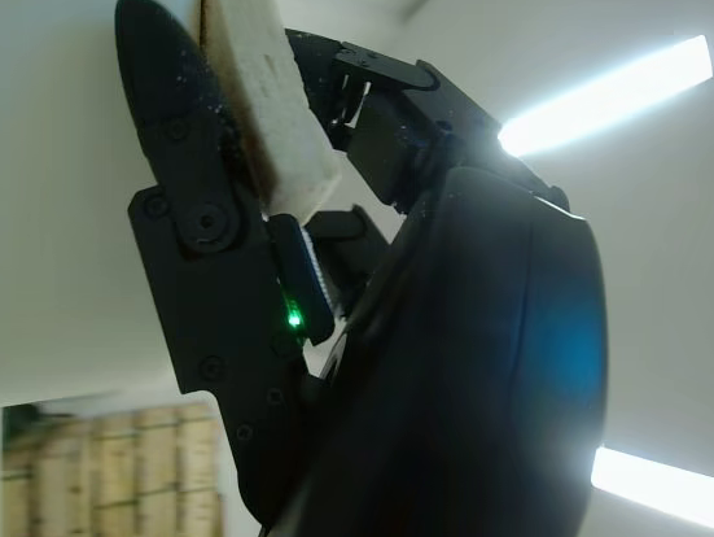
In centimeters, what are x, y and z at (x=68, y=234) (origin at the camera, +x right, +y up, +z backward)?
(-7.3, 0.9, -9.3)

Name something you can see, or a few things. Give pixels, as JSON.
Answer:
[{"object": "bread slice", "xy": [266, 96]}]

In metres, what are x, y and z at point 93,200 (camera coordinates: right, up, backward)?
(-0.066, 0.017, -0.094)

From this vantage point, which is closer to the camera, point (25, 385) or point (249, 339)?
point (249, 339)

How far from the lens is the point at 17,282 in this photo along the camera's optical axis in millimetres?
91

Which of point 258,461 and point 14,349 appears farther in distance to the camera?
point 14,349

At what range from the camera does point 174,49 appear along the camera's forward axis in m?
0.075

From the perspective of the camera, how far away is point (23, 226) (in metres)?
0.087

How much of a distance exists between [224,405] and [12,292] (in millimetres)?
68

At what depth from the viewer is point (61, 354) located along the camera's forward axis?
0.342 ft

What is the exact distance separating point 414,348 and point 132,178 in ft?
0.275

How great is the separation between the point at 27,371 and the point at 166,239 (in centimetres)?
7.2

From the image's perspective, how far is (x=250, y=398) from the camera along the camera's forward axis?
0.231 feet

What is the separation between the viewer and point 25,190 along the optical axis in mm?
86

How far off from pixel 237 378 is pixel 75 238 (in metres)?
0.062

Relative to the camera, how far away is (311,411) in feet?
0.230

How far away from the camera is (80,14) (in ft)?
0.264

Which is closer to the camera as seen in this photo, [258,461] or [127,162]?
[258,461]
